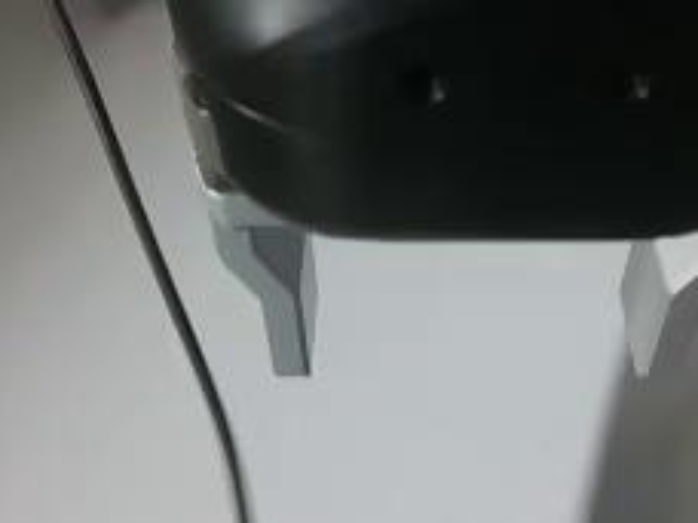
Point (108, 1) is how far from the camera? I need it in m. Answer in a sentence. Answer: From the viewpoint of this photo, point (108, 1) is 0.688 m away.
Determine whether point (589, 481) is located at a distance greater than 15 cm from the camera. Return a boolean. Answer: true
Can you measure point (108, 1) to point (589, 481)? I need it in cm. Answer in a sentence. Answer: The estimated distance from point (589, 481) to point (108, 1) is 51.5 cm.
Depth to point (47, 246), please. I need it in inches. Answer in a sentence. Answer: In camera coordinates, point (47, 246) has a depth of 19.4 in.
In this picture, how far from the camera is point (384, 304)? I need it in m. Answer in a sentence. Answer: From the lens, point (384, 304) is about 0.415 m away.
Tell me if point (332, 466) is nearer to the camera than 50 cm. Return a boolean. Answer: true
